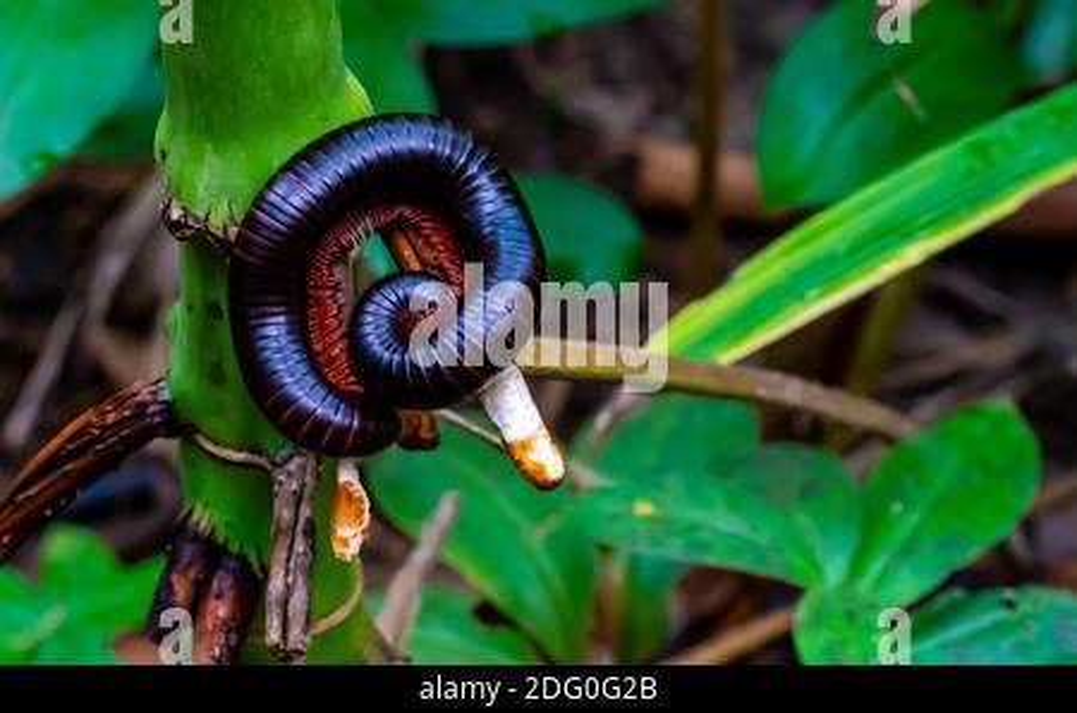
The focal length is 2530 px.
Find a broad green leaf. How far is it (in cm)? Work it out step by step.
Pixel: (738, 515)
Opposite edges: (577, 510), (858, 518)
Span in pixels = sqrt((858 - 577)^2 + (518 - 510)^2) = 281 px
Real span: about 5.7 cm
Distance from the camera = focal length * real span / span in pixels = 2530 * 5.7 / 281 = 51.3 cm
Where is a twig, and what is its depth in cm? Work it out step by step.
Pixel: (714, 381)
Opposite edges: (527, 348), (915, 424)
Span in pixels = sqrt((915 - 527)^2 + (424 - 348)^2) = 395 px
Real span: about 7.3 cm
Distance from the camera = focal length * real span / span in pixels = 2530 * 7.3 / 395 = 46.8 cm
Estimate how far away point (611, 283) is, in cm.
64.6
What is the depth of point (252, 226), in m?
0.368
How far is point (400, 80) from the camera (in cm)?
53.9
